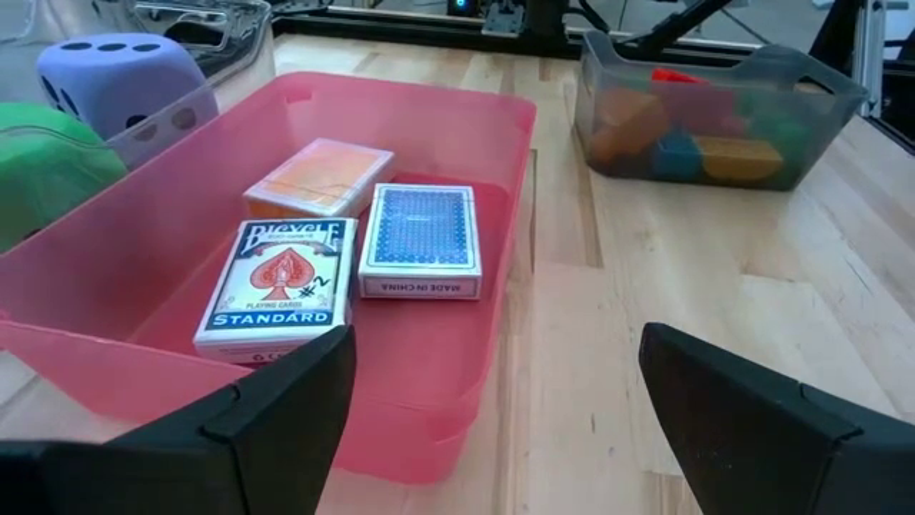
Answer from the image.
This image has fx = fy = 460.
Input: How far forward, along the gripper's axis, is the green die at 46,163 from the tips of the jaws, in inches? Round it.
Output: 4
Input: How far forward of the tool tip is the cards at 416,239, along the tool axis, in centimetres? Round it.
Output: 16
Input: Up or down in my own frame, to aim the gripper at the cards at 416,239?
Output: down
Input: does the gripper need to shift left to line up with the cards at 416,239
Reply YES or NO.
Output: YES.
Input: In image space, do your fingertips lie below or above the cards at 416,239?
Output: Below.
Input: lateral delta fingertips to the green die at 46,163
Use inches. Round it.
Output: 7 left
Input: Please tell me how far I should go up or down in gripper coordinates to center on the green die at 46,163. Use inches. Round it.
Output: 1 up
